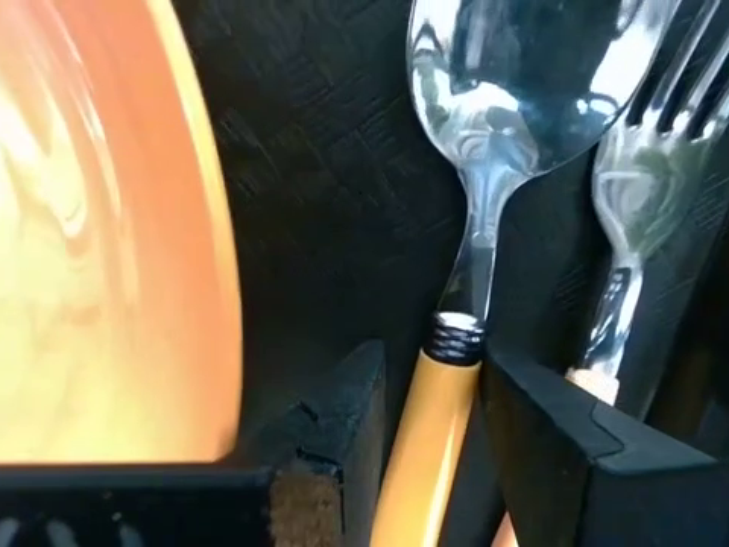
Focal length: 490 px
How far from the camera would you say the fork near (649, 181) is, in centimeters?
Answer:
Around 9.4 cm
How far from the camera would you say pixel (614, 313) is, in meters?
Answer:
Around 0.101 m
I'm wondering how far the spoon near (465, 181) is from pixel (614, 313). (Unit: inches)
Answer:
Around 1.7 in
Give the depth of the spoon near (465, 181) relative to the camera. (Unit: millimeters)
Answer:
Around 93 mm
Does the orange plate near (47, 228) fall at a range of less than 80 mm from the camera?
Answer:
No
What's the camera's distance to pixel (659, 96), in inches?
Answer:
Around 3.5 in
